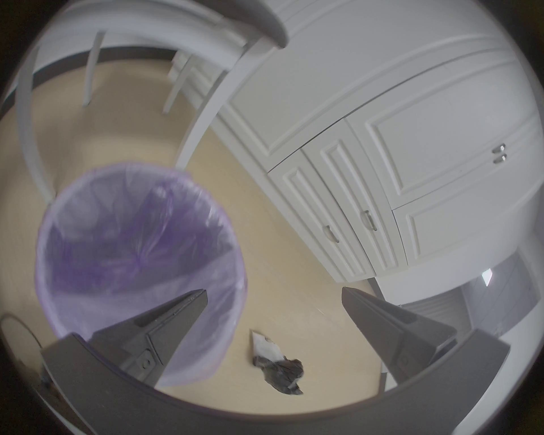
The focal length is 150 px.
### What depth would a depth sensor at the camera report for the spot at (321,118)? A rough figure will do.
around 419 mm

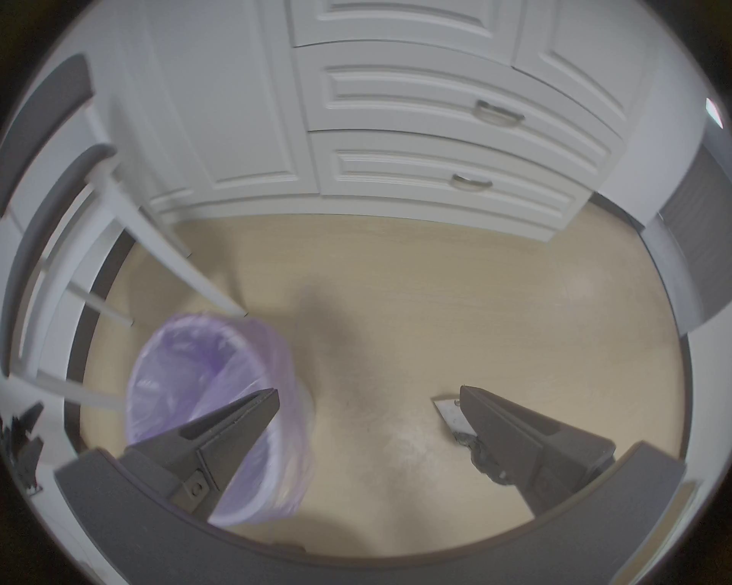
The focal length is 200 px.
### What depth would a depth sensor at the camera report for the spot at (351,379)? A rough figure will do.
around 378 mm

